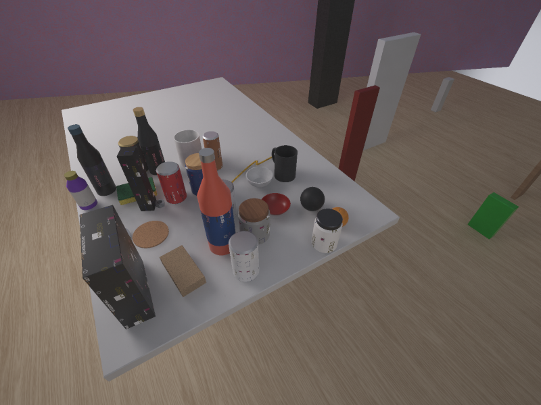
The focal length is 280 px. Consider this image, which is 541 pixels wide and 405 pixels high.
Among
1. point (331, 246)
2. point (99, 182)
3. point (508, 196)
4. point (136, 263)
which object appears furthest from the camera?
point (508, 196)

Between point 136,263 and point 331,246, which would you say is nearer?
point 136,263

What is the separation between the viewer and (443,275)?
1698 mm

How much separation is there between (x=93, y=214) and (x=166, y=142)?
0.645m

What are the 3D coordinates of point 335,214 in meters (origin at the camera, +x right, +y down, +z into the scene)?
(0.163, 0.030, 0.718)

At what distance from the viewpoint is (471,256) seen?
5.883 ft

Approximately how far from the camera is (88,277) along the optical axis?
47.6 centimetres

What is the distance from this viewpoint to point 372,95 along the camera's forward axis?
5.075ft

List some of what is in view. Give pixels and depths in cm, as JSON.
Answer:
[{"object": "box", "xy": [182, 271], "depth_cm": 68.9}, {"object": "mug", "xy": [285, 164], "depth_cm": 92.3}, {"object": "bowl", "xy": [259, 176], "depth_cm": 98.6}]

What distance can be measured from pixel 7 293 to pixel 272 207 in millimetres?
1724

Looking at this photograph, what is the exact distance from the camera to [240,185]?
961 millimetres

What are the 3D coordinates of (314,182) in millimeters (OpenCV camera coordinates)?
(152, -68, 975)

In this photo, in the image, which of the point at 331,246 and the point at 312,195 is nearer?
the point at 331,246

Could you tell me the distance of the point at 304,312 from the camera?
60.11 inches

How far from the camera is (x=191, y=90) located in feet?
5.015

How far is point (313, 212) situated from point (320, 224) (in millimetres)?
172

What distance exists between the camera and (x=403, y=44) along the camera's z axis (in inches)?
81.88

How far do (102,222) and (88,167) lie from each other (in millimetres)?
377
